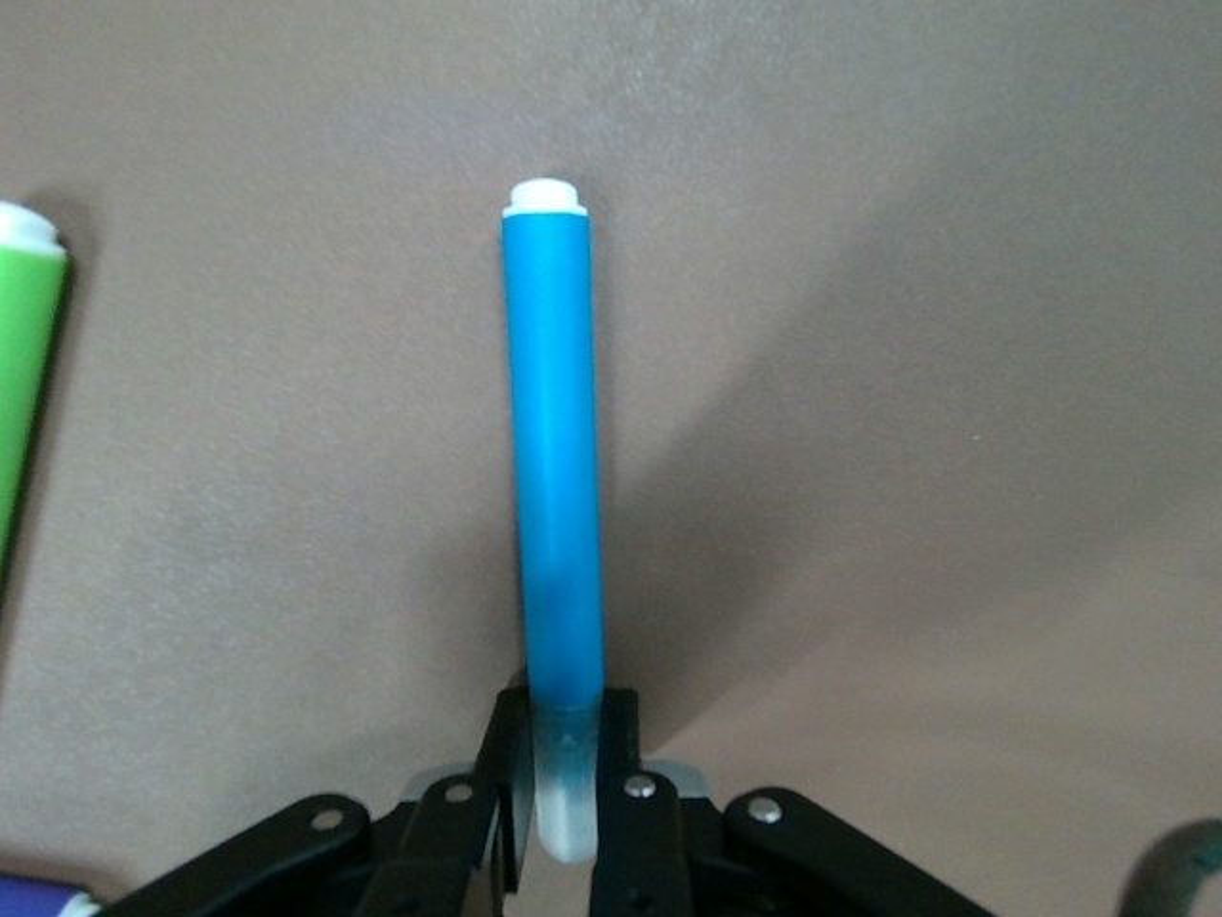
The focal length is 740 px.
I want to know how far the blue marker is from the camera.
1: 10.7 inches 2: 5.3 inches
2: 5.3 inches

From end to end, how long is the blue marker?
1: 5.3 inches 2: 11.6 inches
1: 5.3 inches

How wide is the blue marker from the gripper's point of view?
0.6 inches

